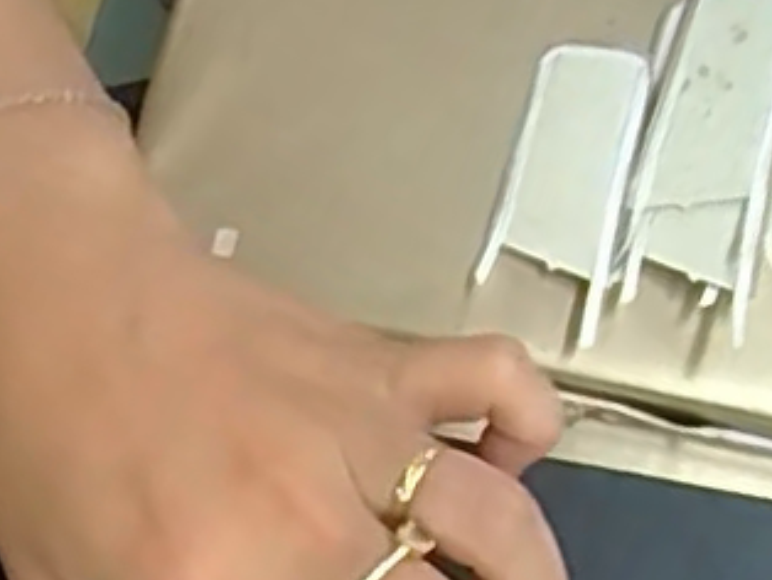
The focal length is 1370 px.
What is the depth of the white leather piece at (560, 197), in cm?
34.2
